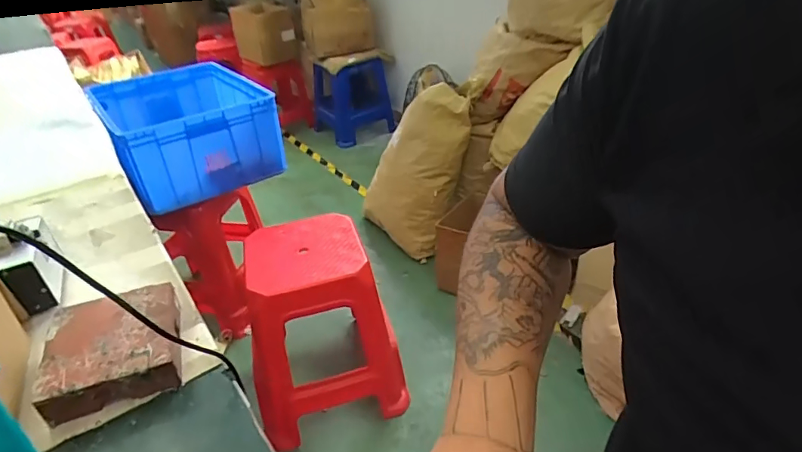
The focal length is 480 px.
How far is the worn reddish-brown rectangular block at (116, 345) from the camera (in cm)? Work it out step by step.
Endpoints: (32, 388), (180, 349)
True size ≈ 17.4 cm
Size in pixels = √((180 - 32)² + (388 - 349)²) = 153 px
Depth = focal length · true size / size in pixels = 480 · 17.4 / 153 = 54.6 cm
